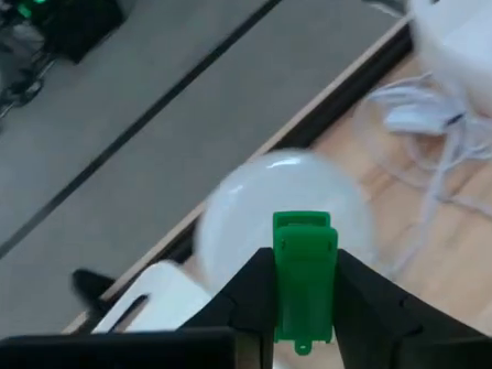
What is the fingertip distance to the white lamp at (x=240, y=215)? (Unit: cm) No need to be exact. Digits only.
8

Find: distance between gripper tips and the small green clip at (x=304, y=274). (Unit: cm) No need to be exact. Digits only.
2

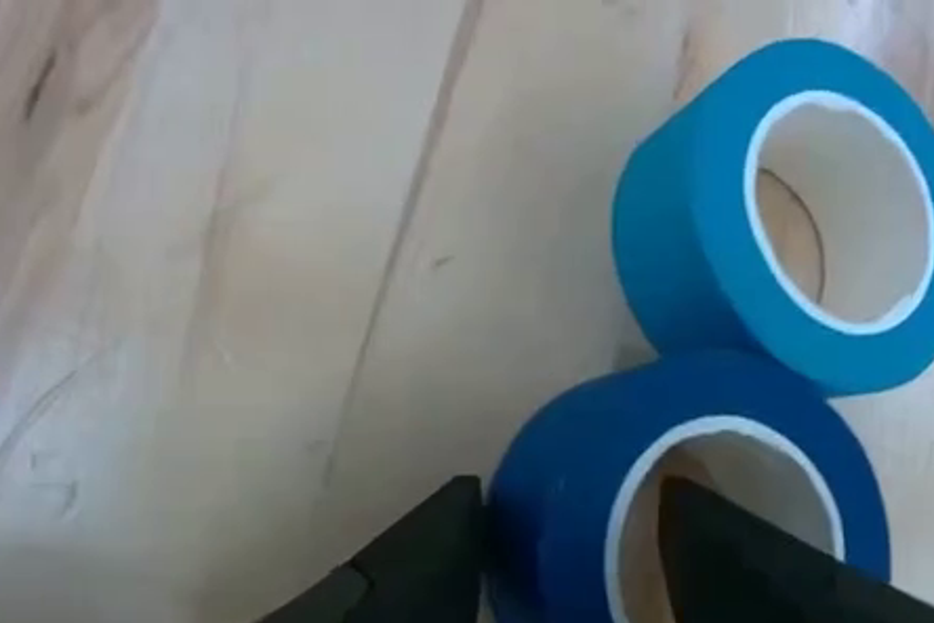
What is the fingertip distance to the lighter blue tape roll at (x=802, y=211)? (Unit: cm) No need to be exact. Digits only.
8

